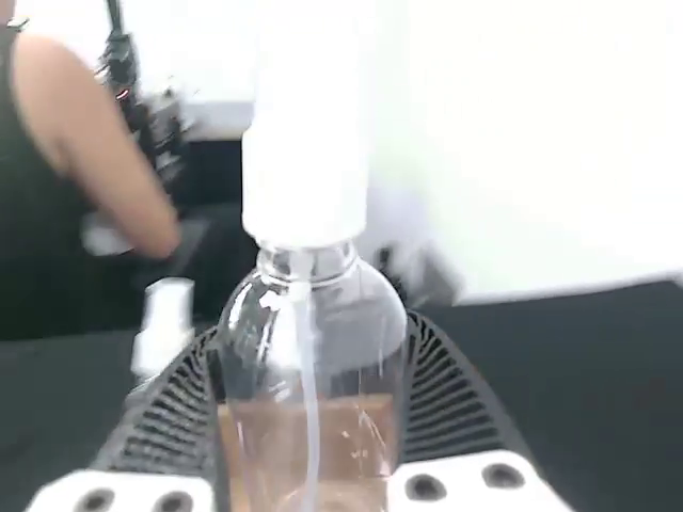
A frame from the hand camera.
closest to lens, the point at (660, 378) or the point at (408, 496) - the point at (408, 496)
Euclidean the point at (558, 96)–the point at (408, 496) - 76 cm
the point at (434, 424) range from camera - 9 cm
camera range to the point at (131, 457) - 8 cm
depth at the point at (558, 96) - 71 cm
the point at (122, 336) distance from the point at (131, 457) - 37 cm
